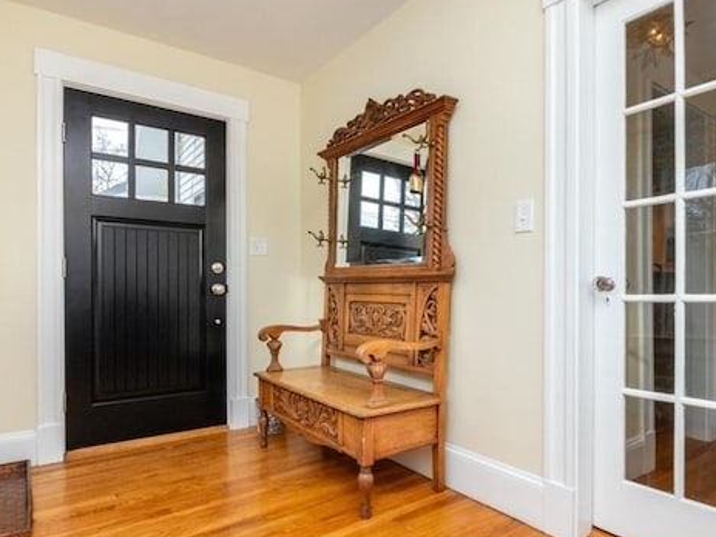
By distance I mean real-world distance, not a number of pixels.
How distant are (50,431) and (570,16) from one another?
9.77 feet

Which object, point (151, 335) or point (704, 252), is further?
point (151, 335)

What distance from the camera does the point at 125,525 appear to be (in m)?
1.69

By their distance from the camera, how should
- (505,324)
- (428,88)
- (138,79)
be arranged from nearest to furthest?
1. (505,324)
2. (428,88)
3. (138,79)

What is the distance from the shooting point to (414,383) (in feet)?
7.33

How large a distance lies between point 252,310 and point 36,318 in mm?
1159

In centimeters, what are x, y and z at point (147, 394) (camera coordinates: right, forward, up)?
(-122, 265, -73)

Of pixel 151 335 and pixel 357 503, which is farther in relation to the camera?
pixel 151 335

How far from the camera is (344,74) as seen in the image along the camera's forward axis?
2.86 meters

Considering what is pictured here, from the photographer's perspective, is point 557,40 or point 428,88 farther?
point 428,88

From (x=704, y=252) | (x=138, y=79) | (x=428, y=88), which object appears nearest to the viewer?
(x=704, y=252)

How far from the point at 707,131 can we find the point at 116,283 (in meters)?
2.73

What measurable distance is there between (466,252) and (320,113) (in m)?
1.60

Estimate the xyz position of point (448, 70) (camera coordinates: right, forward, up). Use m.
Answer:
(0.41, 2.14, 0.89)

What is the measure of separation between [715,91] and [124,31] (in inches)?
110

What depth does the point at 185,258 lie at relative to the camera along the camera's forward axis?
280 centimetres

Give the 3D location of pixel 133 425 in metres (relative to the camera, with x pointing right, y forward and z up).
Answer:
(-1.28, 2.60, -0.89)

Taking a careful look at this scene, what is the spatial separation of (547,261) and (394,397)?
851mm

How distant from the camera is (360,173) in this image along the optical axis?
2613 mm

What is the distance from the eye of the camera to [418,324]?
6.97 feet

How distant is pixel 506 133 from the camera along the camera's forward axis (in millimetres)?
1883

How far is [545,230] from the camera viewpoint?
1713mm

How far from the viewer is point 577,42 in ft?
5.47
